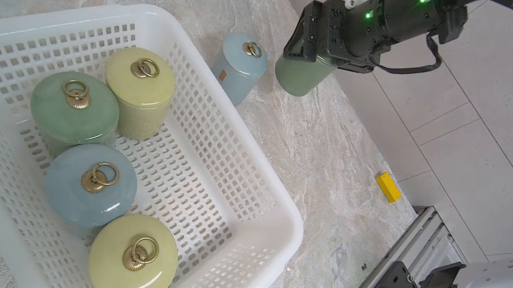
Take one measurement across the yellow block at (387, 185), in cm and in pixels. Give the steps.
True span ≈ 6.7 cm
Edge pixels: (380, 172), (396, 200)
Span in pixels = sqrt((396 - 380)^2 + (200 - 172)^2) = 32 px
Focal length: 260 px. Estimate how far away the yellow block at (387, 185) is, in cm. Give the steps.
Distance from the camera = focal length * true span / span in pixels = 260 * 6.7 / 32 = 54.4 cm
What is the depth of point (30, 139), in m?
0.32
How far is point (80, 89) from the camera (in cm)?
26.8
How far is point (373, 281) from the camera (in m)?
0.46
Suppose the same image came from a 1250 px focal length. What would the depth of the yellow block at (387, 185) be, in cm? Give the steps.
Distance from the camera = focal length * true span / span in pixels = 1250 * 6.7 / 32 = 261.7 cm
